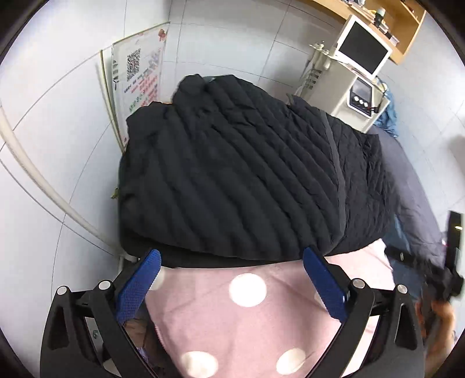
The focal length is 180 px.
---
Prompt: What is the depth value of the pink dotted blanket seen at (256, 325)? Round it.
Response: 0.28 m.

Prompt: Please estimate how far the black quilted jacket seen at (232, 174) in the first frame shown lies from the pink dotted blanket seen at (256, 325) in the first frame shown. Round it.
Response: 0.30 m.

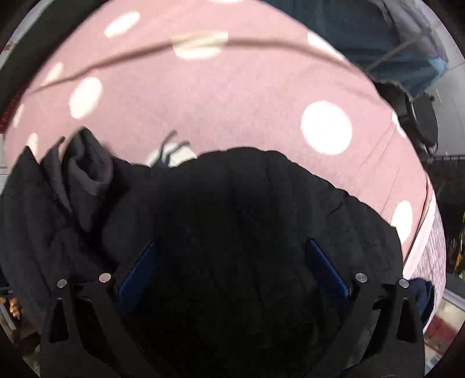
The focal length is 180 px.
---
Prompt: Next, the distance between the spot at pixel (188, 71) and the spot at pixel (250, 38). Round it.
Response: 0.11 m.

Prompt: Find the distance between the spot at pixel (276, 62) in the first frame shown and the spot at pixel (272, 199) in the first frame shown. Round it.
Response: 1.21 m.

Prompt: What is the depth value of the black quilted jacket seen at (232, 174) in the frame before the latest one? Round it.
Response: 0.20 m.

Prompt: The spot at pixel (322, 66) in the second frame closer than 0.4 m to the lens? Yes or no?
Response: Yes.

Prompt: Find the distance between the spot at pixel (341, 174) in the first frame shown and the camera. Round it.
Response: 0.25 m.

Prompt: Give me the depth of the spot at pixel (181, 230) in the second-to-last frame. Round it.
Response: 0.18 m.

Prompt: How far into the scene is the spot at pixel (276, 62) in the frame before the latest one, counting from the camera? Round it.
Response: 0.95 m.

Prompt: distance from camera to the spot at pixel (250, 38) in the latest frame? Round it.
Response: 0.19 m.

